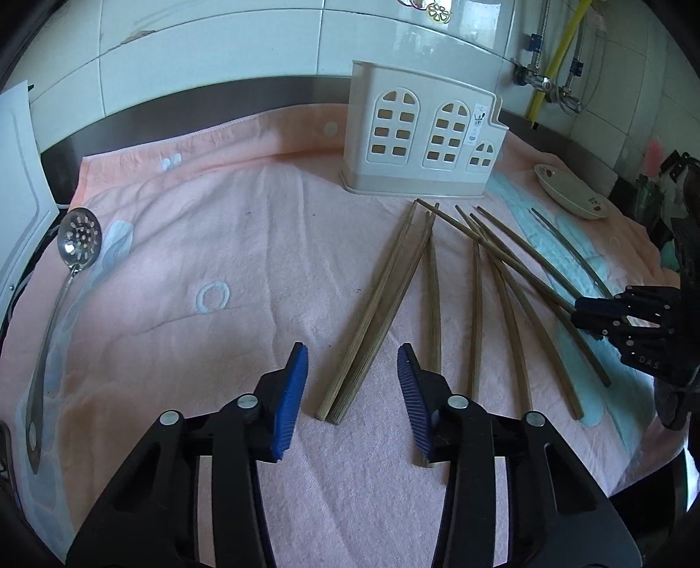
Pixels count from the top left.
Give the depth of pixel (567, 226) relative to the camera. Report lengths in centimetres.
~32.4 cm
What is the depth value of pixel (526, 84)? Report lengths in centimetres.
~33.3 cm
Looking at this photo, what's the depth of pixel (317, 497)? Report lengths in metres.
~0.099 m
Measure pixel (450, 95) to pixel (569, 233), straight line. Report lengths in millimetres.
~281 mm
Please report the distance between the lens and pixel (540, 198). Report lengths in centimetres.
~38.0 cm
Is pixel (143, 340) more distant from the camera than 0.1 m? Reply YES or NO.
YES
